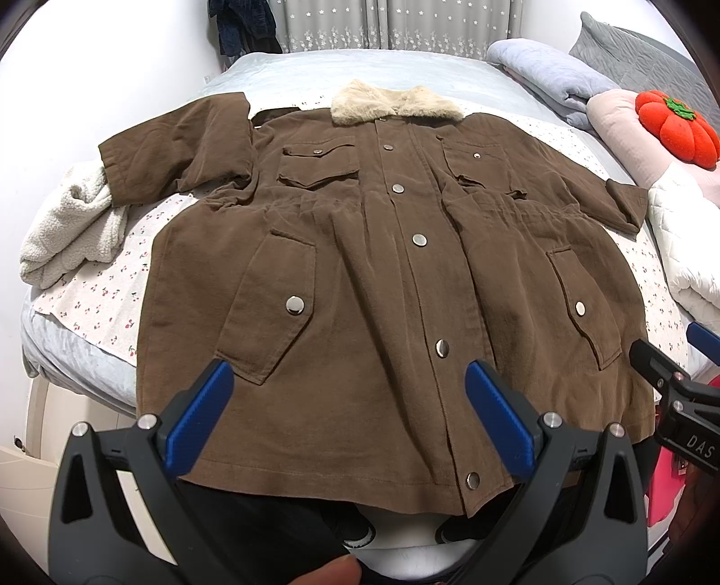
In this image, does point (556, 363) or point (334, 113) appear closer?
point (556, 363)

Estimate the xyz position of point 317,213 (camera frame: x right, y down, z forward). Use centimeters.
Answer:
(-3.4, -7.7, 28.9)

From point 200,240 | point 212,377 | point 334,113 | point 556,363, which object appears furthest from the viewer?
point 334,113

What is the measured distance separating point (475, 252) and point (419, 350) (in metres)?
0.12

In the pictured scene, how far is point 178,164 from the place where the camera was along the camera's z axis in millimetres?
372

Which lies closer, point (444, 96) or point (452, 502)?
point (452, 502)

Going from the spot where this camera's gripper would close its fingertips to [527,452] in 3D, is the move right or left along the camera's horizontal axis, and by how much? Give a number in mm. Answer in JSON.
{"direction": "right", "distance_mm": 52}

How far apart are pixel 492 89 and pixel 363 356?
1.24 metres

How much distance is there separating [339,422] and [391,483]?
6.4cm

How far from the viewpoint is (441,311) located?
0.738 feet

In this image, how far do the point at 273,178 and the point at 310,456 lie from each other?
1.142 feet

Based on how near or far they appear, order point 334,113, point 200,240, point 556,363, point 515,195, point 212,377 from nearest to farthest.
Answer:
point 212,377, point 556,363, point 200,240, point 515,195, point 334,113

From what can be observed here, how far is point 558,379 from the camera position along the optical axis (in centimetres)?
17.9

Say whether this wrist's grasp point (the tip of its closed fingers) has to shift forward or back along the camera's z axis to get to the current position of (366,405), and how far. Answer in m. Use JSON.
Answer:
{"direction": "forward", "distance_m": 0.069}

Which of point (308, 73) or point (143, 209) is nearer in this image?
point (143, 209)

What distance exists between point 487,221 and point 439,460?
24.6 centimetres

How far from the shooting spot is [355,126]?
441 mm

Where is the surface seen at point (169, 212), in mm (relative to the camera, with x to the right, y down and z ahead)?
(-286, -116, 365)

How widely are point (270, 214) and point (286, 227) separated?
32 mm

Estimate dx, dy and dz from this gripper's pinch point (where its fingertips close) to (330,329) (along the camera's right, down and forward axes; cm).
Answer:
(-1.5, 0.1, 9.7)

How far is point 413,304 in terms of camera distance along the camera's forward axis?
8.97 inches

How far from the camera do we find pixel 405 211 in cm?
29.7

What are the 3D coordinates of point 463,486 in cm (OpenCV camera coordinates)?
(8.2, 14.3, 14.6)

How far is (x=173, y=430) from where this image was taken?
0.06 meters

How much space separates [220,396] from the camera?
92 millimetres

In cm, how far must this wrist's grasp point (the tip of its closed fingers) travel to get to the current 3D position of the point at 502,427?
7.8

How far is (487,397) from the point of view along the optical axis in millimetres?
87
